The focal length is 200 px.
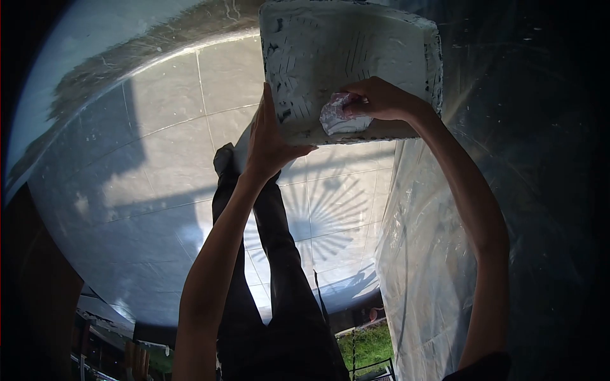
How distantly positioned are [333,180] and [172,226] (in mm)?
967

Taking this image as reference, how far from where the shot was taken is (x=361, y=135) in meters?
0.351

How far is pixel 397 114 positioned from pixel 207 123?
745 mm

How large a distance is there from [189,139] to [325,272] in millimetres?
1311

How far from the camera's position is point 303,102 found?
33.1 centimetres

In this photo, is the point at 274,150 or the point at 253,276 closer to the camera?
the point at 274,150

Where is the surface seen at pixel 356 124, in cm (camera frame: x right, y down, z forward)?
(9.5, -13.1, 33.5)

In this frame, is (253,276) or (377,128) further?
(253,276)

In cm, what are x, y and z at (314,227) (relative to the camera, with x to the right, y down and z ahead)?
(5.9, 19.1, 115.7)

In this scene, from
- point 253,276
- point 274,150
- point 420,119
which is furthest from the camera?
point 253,276

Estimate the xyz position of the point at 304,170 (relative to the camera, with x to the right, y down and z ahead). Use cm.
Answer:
(0.1, -12.0, 93.4)

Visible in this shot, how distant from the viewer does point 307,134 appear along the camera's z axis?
1.210ft

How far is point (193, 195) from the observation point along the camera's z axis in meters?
0.872

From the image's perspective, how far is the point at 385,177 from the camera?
1087 millimetres

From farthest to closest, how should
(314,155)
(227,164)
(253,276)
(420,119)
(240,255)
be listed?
(253,276), (314,155), (227,164), (240,255), (420,119)

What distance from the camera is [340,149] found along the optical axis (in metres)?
0.916

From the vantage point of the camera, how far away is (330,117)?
0.316m

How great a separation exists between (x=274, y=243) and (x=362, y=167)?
2.102ft

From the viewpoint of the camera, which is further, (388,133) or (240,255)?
(240,255)

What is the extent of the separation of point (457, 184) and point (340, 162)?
30.36 inches

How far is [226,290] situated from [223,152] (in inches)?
26.76

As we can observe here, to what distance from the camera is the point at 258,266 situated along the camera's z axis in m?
1.240

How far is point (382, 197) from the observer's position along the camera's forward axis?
3.794ft
